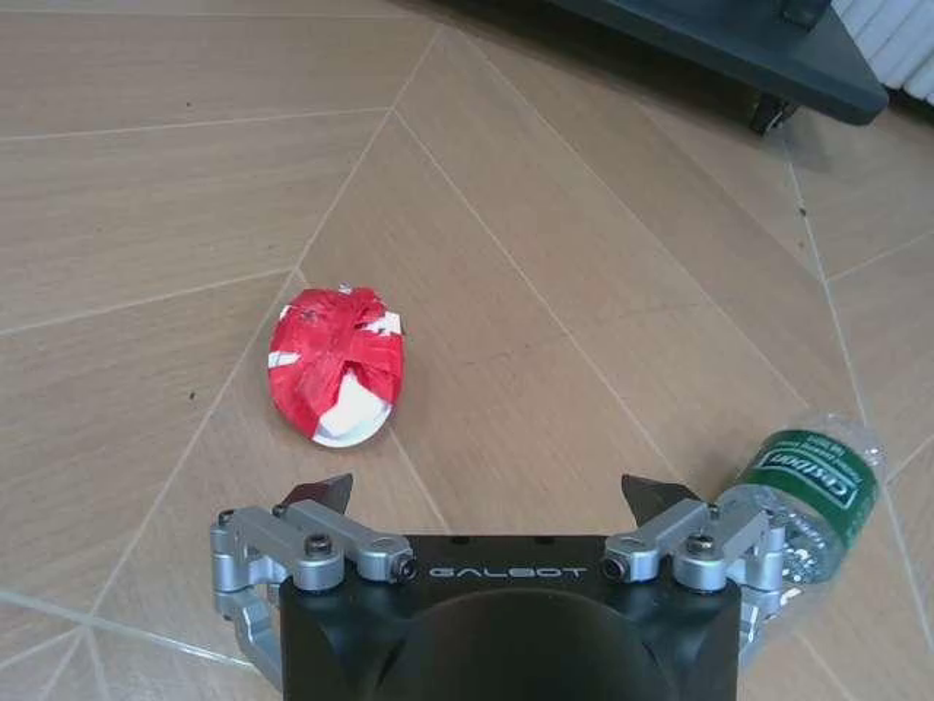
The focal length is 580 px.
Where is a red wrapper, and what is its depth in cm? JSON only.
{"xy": [337, 364], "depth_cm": 27.1}
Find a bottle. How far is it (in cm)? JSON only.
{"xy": [806, 489], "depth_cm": 27.9}
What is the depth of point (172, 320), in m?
0.30
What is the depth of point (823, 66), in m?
0.58
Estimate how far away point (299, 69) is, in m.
0.46
